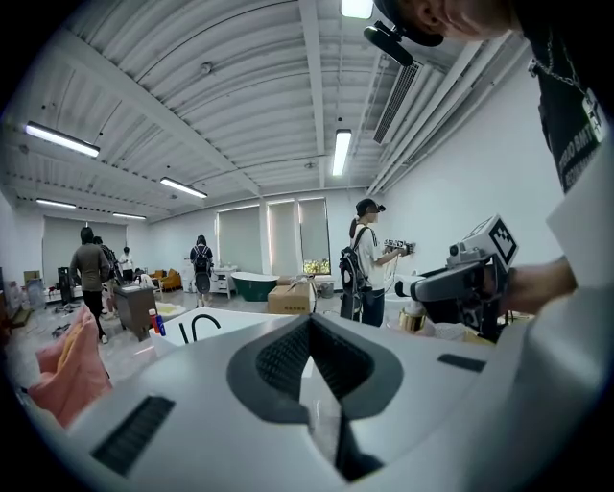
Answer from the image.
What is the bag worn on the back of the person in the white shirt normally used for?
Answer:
carrying belongings
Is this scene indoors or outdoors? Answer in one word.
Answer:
indoors
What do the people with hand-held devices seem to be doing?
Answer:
handling objects with hand-held grippers
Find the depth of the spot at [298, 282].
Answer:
The depth is 2.35 meters.
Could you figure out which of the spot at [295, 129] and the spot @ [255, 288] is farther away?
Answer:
the spot @ [255, 288]
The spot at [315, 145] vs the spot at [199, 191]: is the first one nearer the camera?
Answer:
yes
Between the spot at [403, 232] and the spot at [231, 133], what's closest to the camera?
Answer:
I'd say the spot at [231, 133].
